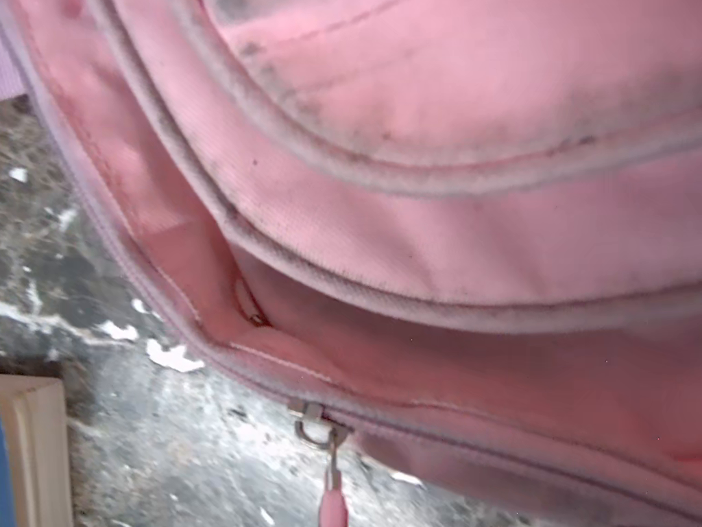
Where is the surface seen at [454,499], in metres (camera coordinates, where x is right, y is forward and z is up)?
(0.032, 0.140, -0.070)

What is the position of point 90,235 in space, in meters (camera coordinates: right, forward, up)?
(-0.089, 0.155, 0.008)

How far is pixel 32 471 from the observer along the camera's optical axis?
147mm

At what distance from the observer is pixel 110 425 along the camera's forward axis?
0.16 m

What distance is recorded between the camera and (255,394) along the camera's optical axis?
0.487 ft

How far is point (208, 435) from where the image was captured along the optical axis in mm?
152

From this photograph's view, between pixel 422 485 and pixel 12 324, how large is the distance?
15.6 centimetres

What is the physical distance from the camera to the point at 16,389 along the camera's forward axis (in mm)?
147

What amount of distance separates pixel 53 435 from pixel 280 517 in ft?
0.28

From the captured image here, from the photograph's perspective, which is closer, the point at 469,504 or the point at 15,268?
the point at 469,504

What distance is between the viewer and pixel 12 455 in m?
0.14

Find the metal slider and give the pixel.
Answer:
(317,421)

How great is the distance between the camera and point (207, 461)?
15.3cm

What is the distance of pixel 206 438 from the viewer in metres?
0.15

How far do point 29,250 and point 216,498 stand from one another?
10.6cm
